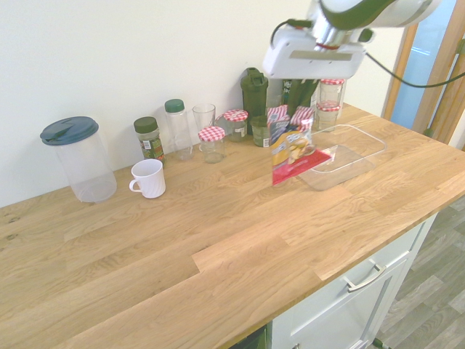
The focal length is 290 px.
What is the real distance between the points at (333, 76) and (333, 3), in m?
0.23
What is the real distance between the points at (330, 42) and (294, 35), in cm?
6.0
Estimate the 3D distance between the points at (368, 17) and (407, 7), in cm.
6.9
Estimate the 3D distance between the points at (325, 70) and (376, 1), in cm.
22.9
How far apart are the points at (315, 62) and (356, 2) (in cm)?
19.7
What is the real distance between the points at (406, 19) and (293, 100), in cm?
23.9
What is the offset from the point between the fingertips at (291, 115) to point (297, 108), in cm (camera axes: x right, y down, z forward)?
0.7, -0.9, -2.5
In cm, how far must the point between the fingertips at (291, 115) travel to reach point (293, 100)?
4.6
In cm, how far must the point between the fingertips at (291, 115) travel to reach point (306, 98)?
5.1
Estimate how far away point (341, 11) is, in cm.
34.2
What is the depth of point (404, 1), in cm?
34.2
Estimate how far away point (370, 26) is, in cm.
36.8
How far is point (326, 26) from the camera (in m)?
0.46
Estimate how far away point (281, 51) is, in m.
0.48
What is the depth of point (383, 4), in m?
0.32
